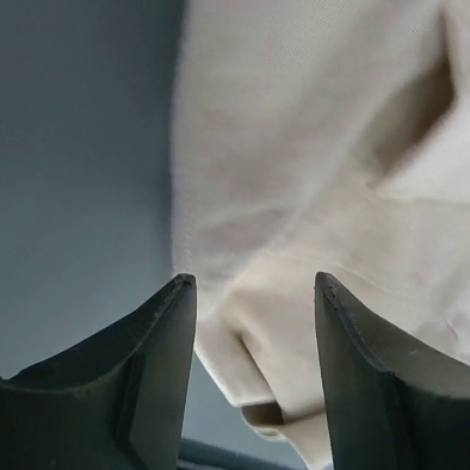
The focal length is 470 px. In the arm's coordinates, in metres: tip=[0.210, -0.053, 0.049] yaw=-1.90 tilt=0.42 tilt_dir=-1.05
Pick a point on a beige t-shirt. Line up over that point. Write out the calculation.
Beige t-shirt: pixel (402, 105)
Spot straight below the gripper: (234, 242)
Error right in the picture ≈ 0.062 m
Error up in the picture ≈ 0.043 m
Picture right, in the arm's axes = (cos(yaw), sin(yaw)) = (cos(-1.90), sin(-1.90)) = (-0.323, -0.946)
Picture up, in the arm's axes = (-sin(yaw), cos(yaw)) = (0.946, -0.323)
Move = error right × picture right + error up × picture up = 0.062 × (-0.323, -0.946) + 0.043 × (0.946, -0.323) = (0.021, -0.073) m
Goal = tip + move = (0.210, -0.053) + (0.021, -0.073) = (0.231, -0.126) m
Distance to move = √(0.021² + (-0.073)²) = 0.076 m
Already lined up (within 0.02 m)? 0.076 ≥ 0.02, so no
